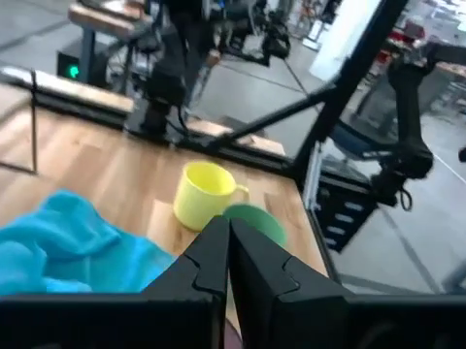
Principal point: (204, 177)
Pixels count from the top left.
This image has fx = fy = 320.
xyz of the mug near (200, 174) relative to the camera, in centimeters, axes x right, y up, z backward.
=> [-0.6, 0.5, -54.6]
